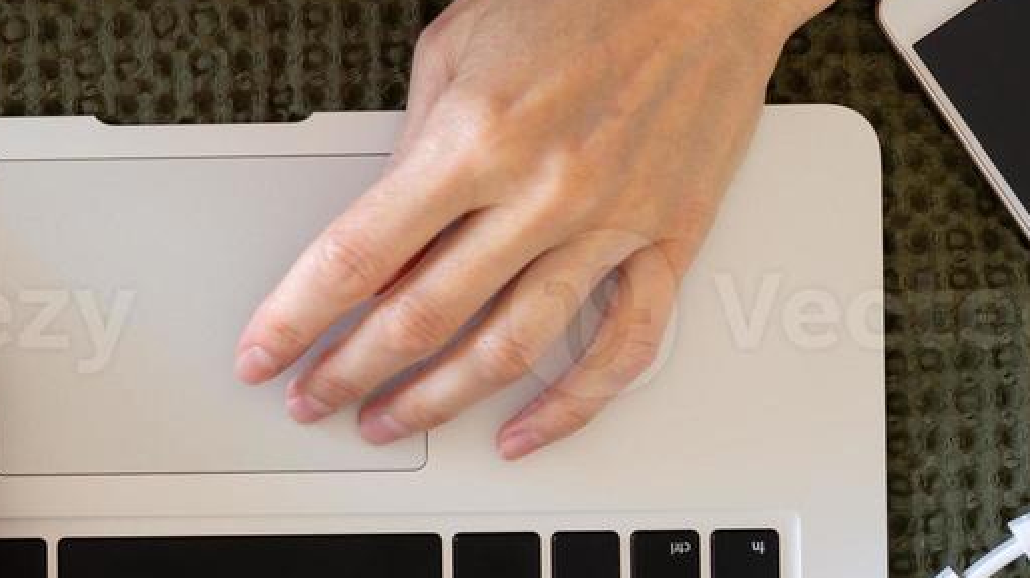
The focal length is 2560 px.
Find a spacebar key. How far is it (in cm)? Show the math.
Position in the image: (245, 574)
Edge pixels: (57, 574), (440, 570)
Span in pixels = sqrt((440 - 57)**2 + (574 - 570)**2) = 383 px
Real span ~ 9.1 cm
Distance from the camera = focal length * real span / span in pixels = 2560 * 9.1 / 383 = 60.8 cm
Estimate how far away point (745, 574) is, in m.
0.61
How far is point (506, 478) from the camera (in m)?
0.61
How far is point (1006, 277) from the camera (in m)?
0.64
